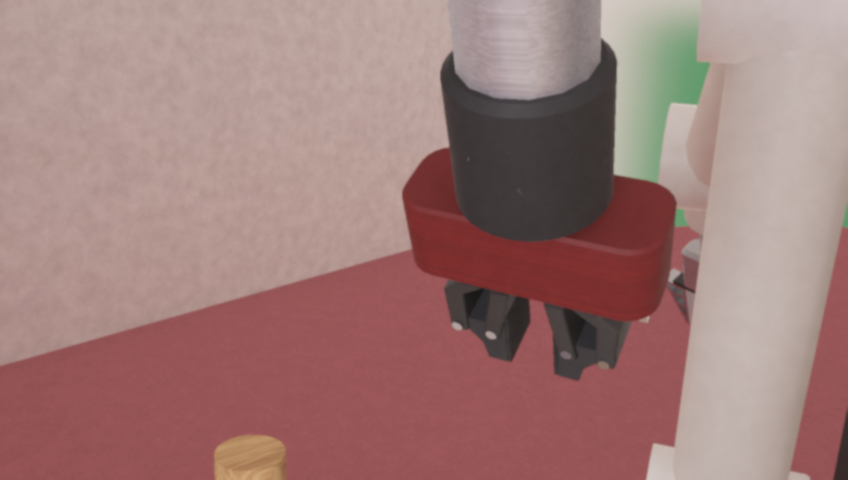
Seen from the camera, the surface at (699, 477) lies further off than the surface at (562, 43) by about 366 mm.
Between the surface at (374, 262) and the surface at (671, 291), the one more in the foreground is the surface at (671, 291).
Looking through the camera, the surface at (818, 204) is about 497 mm away.
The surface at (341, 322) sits 3798 mm from the camera.
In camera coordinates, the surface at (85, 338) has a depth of 3475 mm.
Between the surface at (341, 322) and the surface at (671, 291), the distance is 2859 mm.
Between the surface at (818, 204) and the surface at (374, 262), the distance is 4206 mm.
